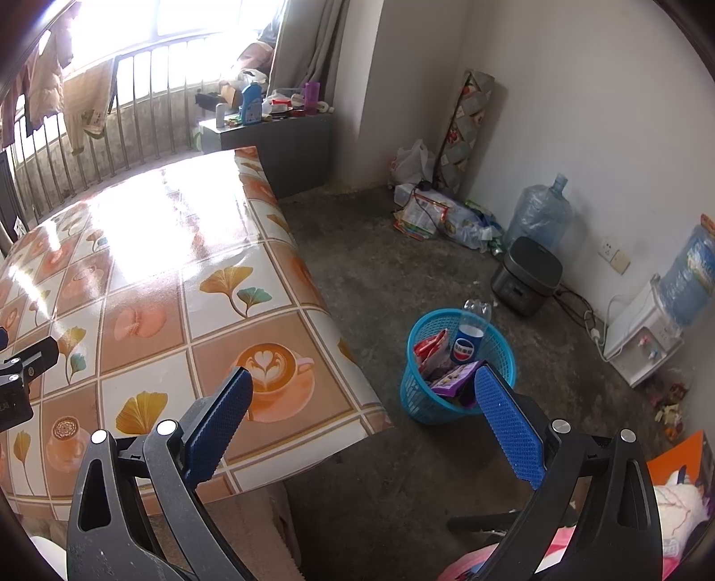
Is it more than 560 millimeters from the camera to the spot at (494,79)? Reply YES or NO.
YES.
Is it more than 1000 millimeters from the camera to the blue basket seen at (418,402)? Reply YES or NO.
NO.
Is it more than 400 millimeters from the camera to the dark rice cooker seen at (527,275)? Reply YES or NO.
YES.
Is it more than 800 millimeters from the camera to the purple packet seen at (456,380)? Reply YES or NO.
NO.
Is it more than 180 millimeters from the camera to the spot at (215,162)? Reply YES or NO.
YES.
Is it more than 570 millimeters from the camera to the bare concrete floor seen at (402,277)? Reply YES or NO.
YES.
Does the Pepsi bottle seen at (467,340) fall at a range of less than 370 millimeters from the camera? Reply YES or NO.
NO.
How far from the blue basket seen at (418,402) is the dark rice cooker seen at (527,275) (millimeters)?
586 millimeters.
